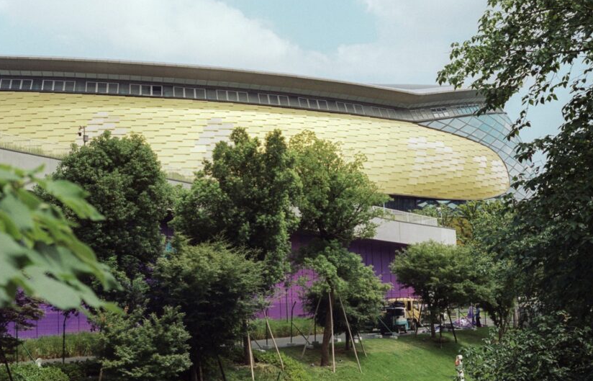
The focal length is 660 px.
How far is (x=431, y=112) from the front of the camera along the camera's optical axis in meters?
70.1

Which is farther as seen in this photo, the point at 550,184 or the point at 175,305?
the point at 175,305

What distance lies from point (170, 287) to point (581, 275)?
48.7 feet

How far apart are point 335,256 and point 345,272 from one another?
1278mm

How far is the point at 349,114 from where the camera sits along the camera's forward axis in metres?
61.7

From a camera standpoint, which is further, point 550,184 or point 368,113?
point 368,113

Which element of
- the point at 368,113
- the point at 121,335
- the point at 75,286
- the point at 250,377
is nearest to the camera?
the point at 75,286

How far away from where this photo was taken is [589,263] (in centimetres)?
997

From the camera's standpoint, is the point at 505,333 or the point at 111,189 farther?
the point at 111,189

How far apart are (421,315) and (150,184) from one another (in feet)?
73.2

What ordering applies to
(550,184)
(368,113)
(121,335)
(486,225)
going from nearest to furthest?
(550,184), (121,335), (486,225), (368,113)

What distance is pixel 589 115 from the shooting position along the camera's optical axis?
10.4m

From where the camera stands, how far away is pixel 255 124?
55119 millimetres

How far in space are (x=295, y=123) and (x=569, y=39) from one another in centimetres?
4718

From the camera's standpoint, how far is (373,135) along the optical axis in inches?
2412

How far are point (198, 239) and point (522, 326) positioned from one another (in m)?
14.2

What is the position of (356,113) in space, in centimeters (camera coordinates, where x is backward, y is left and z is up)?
(-6293, -568, 730)

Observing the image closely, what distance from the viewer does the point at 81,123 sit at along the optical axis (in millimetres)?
50221

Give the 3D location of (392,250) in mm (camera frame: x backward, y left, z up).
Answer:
(-49803, -7125, -4483)

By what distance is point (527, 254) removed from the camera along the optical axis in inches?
429

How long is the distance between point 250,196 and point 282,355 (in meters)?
7.52

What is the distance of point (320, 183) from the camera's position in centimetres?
3083

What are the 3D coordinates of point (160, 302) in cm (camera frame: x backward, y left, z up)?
(-2258, 463, -381)
